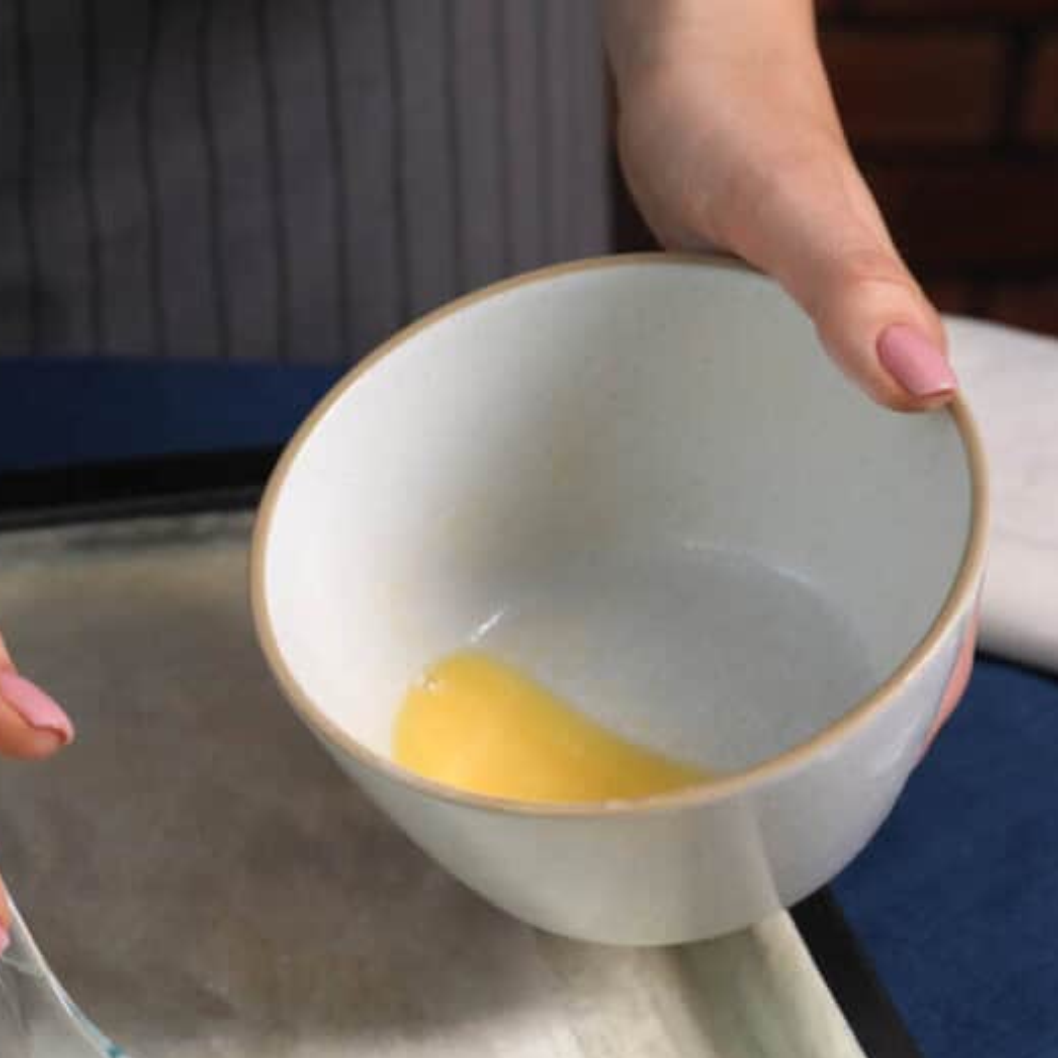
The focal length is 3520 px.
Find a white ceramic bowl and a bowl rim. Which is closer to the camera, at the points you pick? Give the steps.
White ceramic bowl: pixel (634, 579), depth ≈ 74.0 cm
Bowl rim: pixel (626, 804), depth ≈ 60.9 cm
Comparison: 60.9 < 74.0
Answer: bowl rim
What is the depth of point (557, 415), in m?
0.731
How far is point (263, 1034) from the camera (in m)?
0.694
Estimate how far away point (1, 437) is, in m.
0.886
